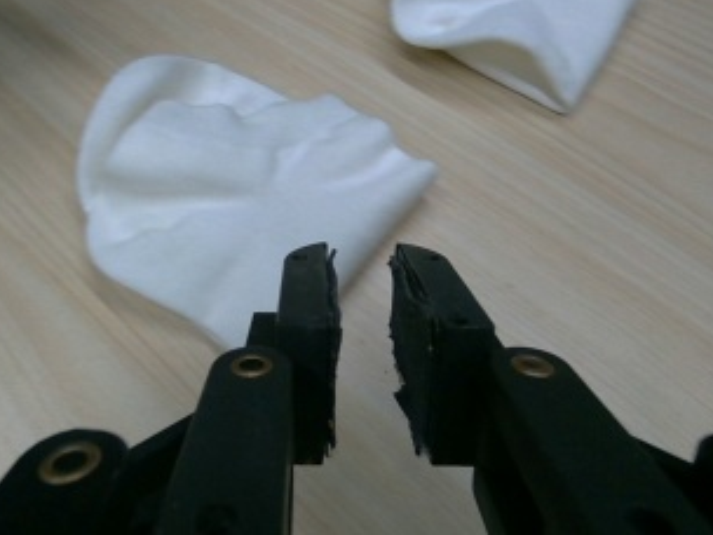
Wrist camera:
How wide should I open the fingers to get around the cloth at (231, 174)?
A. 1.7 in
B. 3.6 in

B

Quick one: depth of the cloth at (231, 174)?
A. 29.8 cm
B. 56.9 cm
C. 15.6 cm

C

